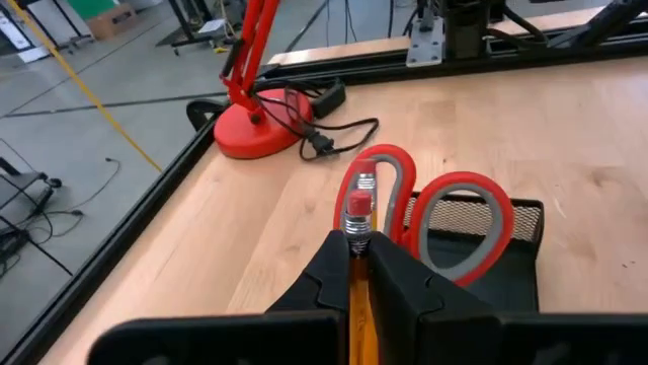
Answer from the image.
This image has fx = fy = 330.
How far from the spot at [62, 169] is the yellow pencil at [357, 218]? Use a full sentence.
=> In the real scene, the yellow pencil at [357, 218] and the spot at [62, 169] are separated by 3.08 meters, point to point.
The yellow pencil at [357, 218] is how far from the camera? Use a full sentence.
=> From the lens, the yellow pencil at [357, 218] is about 0.10 meters away.
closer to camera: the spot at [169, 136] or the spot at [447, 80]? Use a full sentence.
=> In this photo, of the spot at [169, 136] and the spot at [447, 80], the one closer to the camera is the spot at [447, 80].
